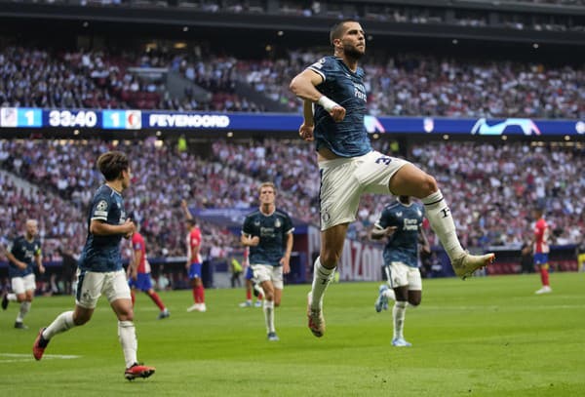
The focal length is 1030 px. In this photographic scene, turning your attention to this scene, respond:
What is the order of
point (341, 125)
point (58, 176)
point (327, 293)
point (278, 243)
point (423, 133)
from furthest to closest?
point (423, 133)
point (58, 176)
point (327, 293)
point (278, 243)
point (341, 125)

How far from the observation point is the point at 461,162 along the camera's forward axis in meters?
63.0

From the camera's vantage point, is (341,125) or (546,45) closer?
(341,125)

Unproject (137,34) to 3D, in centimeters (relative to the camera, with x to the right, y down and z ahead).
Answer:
(-925, -981, 6141)

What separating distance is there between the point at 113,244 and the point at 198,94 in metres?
46.6

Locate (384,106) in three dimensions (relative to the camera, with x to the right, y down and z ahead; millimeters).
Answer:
(5571, -5542, 62000)

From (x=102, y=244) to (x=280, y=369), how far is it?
2.88m

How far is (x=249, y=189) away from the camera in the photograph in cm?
5428

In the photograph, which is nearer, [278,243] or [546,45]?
[278,243]

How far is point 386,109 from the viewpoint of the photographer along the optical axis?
6178 cm

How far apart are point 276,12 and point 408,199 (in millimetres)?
45986

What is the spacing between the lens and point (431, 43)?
2670 inches

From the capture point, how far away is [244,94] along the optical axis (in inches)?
2386

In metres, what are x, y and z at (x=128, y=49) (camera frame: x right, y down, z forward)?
(-9.80, -8.90, 61.16)

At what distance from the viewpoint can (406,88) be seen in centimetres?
6469

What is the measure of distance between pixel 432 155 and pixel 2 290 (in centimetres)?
3010

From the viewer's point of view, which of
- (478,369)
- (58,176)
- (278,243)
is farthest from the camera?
(58,176)

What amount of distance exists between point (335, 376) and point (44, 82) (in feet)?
146

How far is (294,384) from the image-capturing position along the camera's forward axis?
37.9ft

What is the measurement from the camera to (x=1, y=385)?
12.2 metres

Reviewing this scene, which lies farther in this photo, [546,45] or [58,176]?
[546,45]

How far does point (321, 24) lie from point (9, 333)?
4262 centimetres

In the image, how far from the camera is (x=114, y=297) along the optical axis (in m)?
12.6
